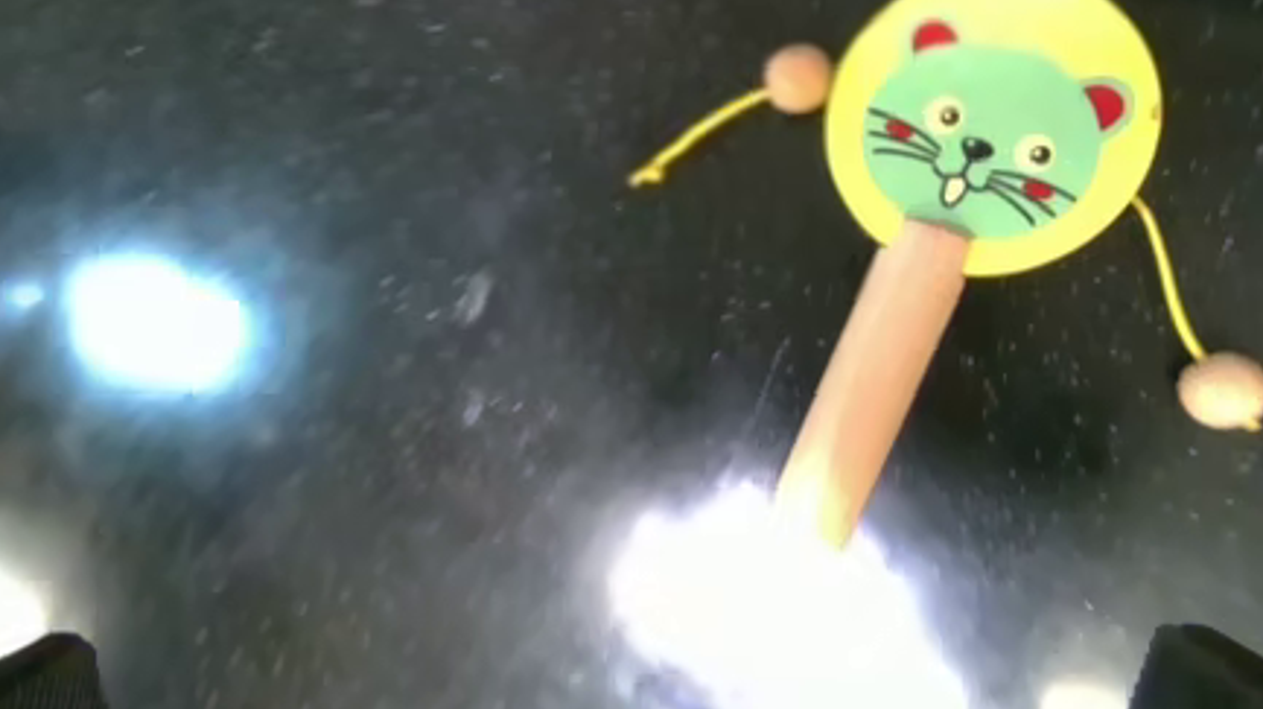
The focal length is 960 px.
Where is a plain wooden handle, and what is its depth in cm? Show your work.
Position in the image: (888, 342)
Edge pixels: (806, 524), (939, 229)
Size in pixels = √((939 - 806)² + (524 - 229)²) = 324 px
Physical size ≈ 5.4 cm
Distance = focal length × physical size / size in pixels = 960 × 5.4 / 324 = 16.0 cm
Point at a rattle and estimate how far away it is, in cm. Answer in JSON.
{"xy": [990, 97], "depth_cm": 15.2}
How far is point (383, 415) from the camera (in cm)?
21.0
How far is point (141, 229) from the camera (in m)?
0.230
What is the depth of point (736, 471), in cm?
18.3
